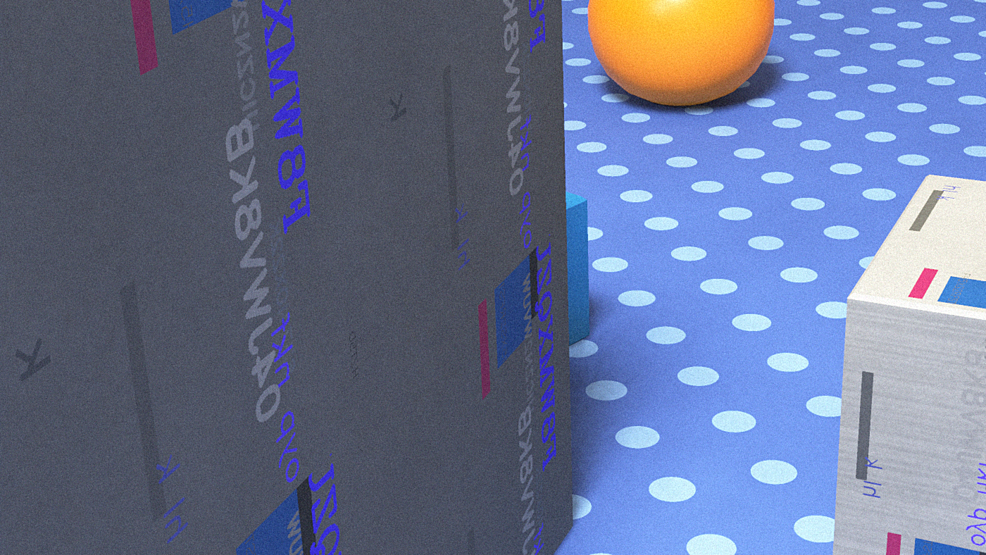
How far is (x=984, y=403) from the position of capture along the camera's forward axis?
27.9cm

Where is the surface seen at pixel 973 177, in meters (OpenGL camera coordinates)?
(0.155, 0.032, -0.531)

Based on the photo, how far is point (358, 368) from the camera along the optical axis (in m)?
0.248

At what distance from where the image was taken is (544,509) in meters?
0.334

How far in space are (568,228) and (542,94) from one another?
4.59 inches

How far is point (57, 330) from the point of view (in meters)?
0.179

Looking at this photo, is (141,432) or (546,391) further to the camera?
(546,391)

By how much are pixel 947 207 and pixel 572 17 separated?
42.1 centimetres

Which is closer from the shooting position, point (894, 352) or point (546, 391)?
point (894, 352)

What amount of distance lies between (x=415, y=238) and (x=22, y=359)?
0.312 ft

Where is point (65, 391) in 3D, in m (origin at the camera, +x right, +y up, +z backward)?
(-0.047, -0.013, -0.182)

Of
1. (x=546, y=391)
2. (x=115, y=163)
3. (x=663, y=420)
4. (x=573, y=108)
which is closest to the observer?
(x=115, y=163)

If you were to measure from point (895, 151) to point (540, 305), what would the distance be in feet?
0.901

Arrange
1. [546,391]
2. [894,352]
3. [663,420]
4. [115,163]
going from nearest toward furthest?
[115,163], [894,352], [546,391], [663,420]

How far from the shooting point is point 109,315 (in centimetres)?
18.8

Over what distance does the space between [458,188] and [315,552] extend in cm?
6.6

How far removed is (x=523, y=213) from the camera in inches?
11.88

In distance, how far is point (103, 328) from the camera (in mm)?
187

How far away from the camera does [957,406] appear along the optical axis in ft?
0.923

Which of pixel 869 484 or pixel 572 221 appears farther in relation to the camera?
pixel 572 221

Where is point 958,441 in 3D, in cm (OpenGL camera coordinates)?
(8.1, -2.8, -28.4)

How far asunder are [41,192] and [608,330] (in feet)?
0.913

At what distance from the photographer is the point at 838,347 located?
0.426 metres
